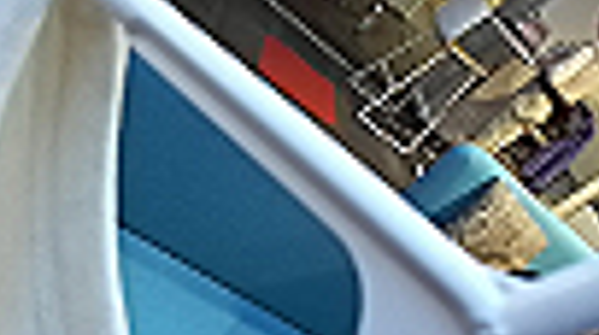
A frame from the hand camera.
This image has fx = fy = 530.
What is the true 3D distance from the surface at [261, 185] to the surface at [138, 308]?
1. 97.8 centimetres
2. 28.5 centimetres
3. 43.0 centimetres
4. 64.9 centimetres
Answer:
2
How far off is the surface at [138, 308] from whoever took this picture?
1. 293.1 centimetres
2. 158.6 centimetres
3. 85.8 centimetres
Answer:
3
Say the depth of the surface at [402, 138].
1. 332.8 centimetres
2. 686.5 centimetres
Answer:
1
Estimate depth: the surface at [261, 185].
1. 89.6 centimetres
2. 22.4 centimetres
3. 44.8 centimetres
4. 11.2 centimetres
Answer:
1
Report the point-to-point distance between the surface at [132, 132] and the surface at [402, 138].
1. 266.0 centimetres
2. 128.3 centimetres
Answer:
1
